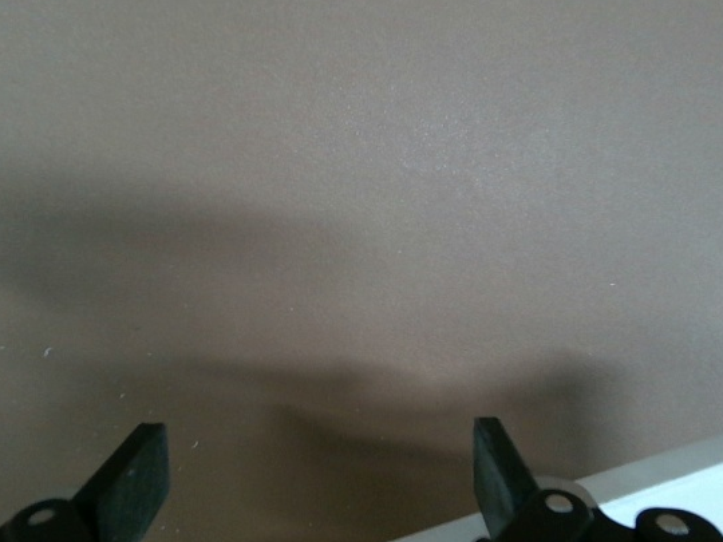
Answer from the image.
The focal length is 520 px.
Q1. The drawer at (706, 499) — how much sideways and how much up or down to line up?
a) left by 0.144 metres / up by 0.040 metres b) right by 0.144 metres / down by 0.040 metres c) right by 0.144 metres / up by 0.040 metres d) left by 0.144 metres / down by 0.040 metres
A1. b

Q2. how far forward along the gripper's pointing direction is the drawer at (706, 499) relative to the finger tips
A2. 0.028 metres.

